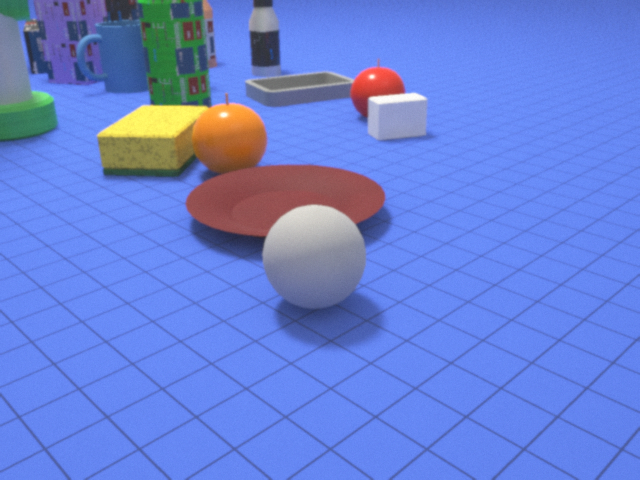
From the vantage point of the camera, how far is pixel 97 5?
3.090ft

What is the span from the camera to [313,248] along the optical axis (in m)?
0.33

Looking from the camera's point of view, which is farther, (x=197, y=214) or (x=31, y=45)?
(x=31, y=45)

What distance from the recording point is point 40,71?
3.396ft

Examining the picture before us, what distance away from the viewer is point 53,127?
71.1cm

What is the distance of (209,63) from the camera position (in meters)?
1.05

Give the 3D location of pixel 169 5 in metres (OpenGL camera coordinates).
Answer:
(-0.162, 0.252, -0.690)

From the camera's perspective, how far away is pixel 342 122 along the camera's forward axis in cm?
72.7

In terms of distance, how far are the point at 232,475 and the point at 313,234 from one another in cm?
12.7

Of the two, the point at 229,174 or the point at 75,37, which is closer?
the point at 229,174

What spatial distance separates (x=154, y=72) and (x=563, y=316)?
1.792 ft

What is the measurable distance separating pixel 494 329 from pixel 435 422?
8.3cm

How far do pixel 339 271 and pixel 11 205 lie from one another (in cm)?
31.5

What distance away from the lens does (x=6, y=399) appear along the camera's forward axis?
11.42 inches

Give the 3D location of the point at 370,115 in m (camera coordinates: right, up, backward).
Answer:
(0.052, 0.129, -0.665)

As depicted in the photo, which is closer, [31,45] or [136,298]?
[136,298]

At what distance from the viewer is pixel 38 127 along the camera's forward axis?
0.69m
